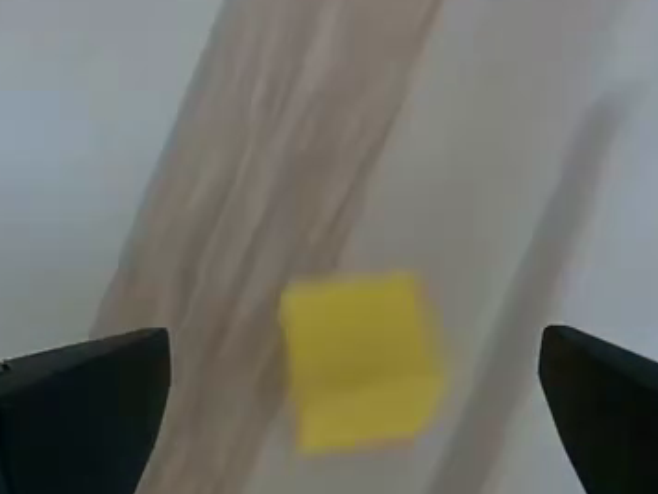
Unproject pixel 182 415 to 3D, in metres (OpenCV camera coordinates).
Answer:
(-0.035, 0.040, 0.141)

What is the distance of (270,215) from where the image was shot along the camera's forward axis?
5.61 inches

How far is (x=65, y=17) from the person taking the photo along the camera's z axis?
0.13 m

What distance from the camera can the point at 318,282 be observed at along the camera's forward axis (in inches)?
5.75

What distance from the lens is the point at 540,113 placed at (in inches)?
6.14

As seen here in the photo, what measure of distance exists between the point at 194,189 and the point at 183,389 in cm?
4.7

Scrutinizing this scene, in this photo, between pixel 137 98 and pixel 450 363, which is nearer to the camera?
pixel 137 98

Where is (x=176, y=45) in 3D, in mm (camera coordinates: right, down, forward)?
(-35, -46, 136)

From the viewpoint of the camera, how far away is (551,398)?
105 mm

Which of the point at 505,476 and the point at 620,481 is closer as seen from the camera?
the point at 620,481

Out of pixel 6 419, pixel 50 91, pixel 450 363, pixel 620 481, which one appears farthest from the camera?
pixel 450 363

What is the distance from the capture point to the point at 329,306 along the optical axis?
14.5 centimetres

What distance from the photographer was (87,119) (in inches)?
5.21

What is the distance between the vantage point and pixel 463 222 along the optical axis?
0.15 metres

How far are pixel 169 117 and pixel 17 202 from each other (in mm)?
39

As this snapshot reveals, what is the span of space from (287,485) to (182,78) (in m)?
0.10

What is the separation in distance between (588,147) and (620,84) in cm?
1.9

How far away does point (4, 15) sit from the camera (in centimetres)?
12.7

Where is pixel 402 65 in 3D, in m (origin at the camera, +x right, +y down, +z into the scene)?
(0.018, -0.044, 0.147)

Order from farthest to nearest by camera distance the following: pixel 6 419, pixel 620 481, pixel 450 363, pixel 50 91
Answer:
1. pixel 450 363
2. pixel 50 91
3. pixel 620 481
4. pixel 6 419

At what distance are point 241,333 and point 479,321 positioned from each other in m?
0.06

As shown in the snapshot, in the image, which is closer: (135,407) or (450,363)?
(135,407)
